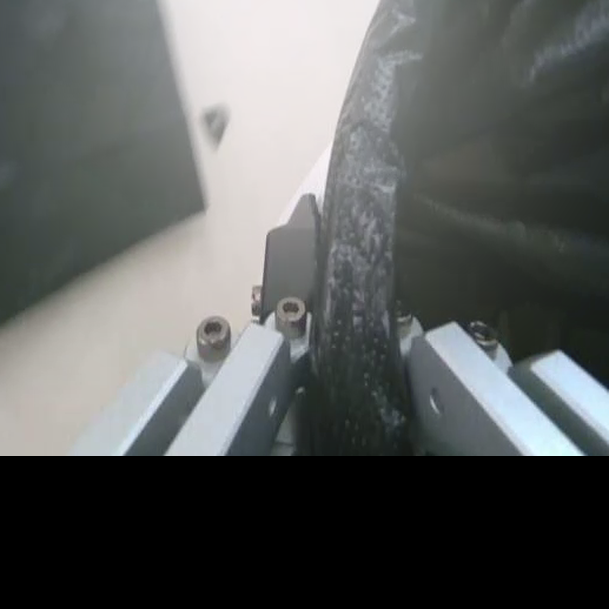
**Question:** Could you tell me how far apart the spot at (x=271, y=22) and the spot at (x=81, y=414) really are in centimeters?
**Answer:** Roughly 53.4cm.

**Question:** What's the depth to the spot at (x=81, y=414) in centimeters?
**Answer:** The depth is 50.4cm.

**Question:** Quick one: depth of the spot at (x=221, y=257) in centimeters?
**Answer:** 63.4cm from the camera.

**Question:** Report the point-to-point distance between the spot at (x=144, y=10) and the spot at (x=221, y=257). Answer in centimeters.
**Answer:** approx 30.2cm

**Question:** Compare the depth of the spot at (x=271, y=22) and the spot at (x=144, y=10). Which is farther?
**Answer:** Looks like the spot at (x=271, y=22).

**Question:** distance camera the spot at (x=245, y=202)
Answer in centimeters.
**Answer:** About 65.4cm from the camera.

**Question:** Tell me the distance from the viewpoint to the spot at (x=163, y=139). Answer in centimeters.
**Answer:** 50.8cm from the camera.

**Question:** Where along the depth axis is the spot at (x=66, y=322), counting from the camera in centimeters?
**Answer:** Maybe 47.7cm.

